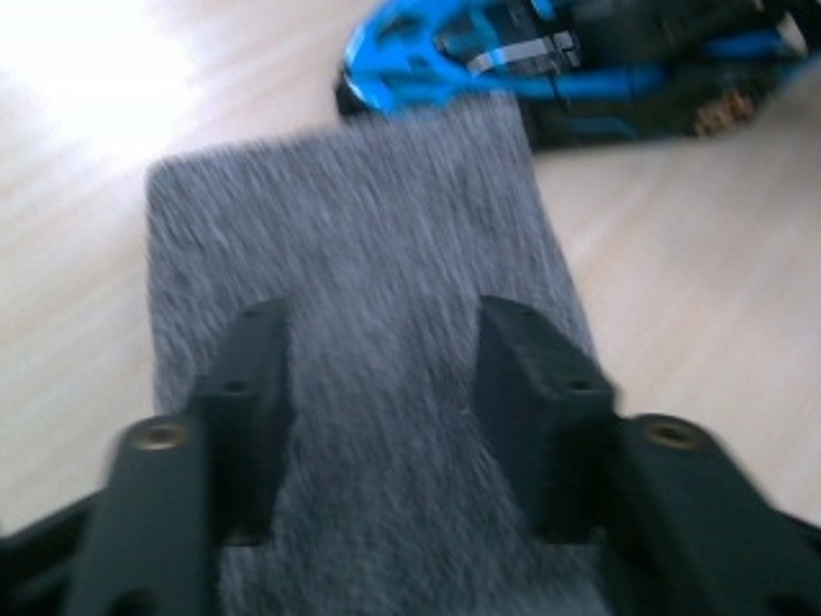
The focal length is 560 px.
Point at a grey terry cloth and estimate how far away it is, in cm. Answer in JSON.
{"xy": [373, 219], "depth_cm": 14.4}
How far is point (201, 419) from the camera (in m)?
0.073
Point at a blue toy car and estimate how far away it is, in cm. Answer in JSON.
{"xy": [619, 70], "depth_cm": 16.9}
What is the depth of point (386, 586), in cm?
9.4
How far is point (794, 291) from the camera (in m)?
0.159
